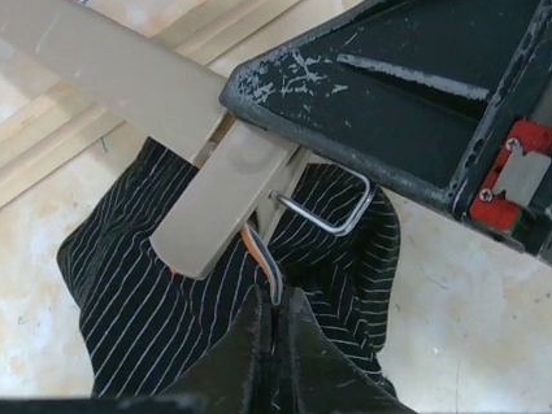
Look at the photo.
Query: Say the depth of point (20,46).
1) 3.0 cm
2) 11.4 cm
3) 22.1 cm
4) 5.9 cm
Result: 3)
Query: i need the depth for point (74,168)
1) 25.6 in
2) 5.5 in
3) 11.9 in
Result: 3)
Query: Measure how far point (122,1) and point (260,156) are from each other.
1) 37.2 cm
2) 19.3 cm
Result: 2)
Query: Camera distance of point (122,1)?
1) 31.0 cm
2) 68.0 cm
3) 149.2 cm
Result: 1)
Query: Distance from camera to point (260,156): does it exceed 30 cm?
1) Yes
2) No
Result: 2)
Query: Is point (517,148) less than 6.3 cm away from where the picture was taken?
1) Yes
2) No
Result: 2)
